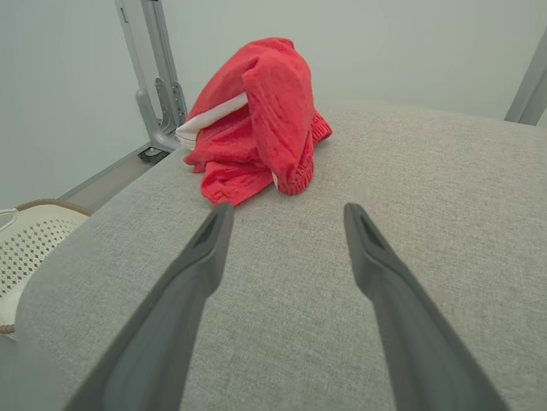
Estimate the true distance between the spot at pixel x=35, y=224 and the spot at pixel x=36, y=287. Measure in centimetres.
Straight line: 50.1 cm.
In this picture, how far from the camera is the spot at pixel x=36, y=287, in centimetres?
It's about 22.8 cm away.
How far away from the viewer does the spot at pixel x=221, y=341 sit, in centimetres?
Roughly 17.8 cm.
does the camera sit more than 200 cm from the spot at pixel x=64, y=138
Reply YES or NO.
NO
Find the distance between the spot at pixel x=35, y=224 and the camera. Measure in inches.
23.9 in or so.
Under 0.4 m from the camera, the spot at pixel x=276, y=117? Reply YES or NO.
YES
